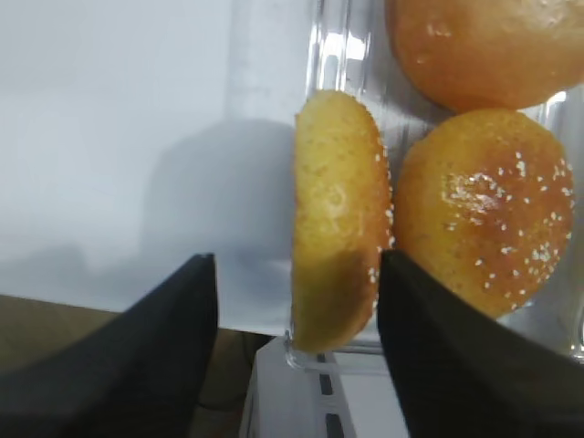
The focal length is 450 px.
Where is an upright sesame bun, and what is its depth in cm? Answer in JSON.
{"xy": [339, 220], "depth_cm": 12.6}
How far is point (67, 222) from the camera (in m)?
0.216
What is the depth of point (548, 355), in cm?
7.0
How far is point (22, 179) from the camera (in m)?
0.214
